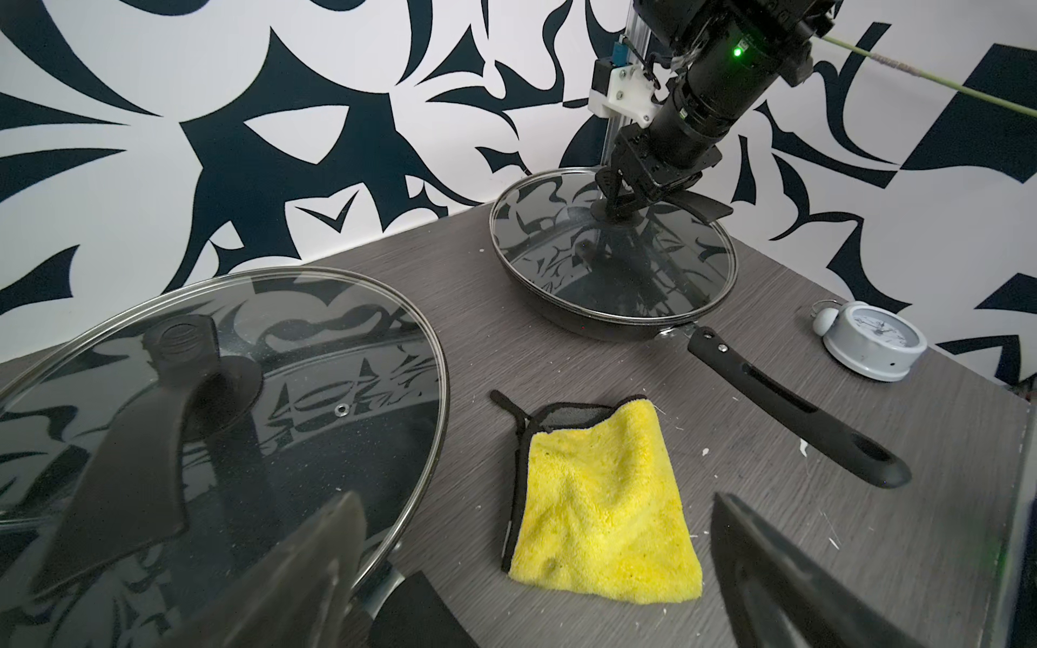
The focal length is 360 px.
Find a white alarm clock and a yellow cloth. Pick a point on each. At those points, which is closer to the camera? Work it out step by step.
White alarm clock: at (873, 341), depth ≈ 41.6 cm
Yellow cloth: at (603, 534), depth ≈ 26.4 cm
Comparison: 26.4 < 41.6
Answer: yellow cloth
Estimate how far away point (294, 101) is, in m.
0.436
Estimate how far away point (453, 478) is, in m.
0.328
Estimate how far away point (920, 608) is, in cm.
28.6
